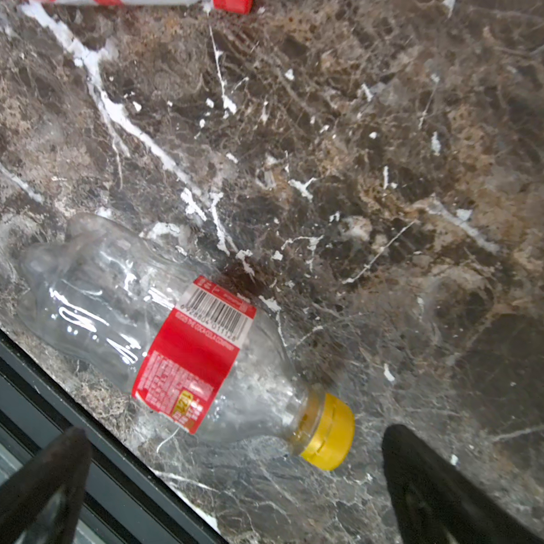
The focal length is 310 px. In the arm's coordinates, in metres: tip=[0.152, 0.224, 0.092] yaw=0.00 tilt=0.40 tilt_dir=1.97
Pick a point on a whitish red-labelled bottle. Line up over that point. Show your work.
Whitish red-labelled bottle: pixel (179, 342)
Going straight down, the gripper lands at: (242, 398)
Offset right in the image ~ -0.024 m
Offset up in the image ~ 0.022 m
Image right, in the arm's axes = (cos(yaw), sin(yaw)) = (cos(0.00), sin(0.00)) = (1.000, 0.000)
Image up, in the arm's axes = (-sin(yaw), cos(yaw)) = (0.000, 1.000)
Move = offset right * image right + offset up * image up = -0.024 * (1.000, 0.000) + 0.022 * (0.000, 1.000) = (-0.024, 0.022) m
Target = tip + move = (0.152, 0.224) + (-0.024, 0.022) = (0.128, 0.246) m
Distance to move = sqrt((-0.024)**2 + 0.022**2) = 0.033 m
Lined up already (within 0.02 m)? 0.033 >= 0.02, so no
